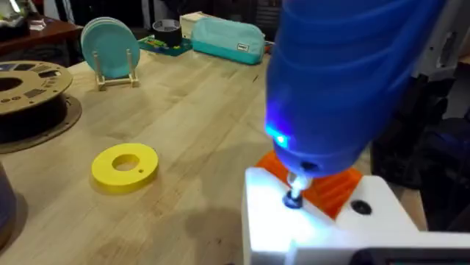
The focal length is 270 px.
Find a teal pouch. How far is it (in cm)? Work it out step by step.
Position in the image: (219, 37)
Endpoints: (192, 29), (264, 47)
Size in pixels = √((264 − 192)² + (47 − 29)²) = 74 px
Real size ≈ 22.4 cm
Distance = focal length × real size / size in pixels = 270 × 22.4 / 74 = 81.7 cm
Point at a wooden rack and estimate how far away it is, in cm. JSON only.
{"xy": [100, 82], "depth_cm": 57.4}
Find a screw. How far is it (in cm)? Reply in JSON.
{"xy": [294, 199], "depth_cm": 12.6}
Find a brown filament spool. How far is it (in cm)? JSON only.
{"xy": [30, 96], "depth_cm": 40.8}
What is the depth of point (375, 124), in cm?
10.9
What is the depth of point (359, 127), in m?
0.108
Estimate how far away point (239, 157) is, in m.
0.435
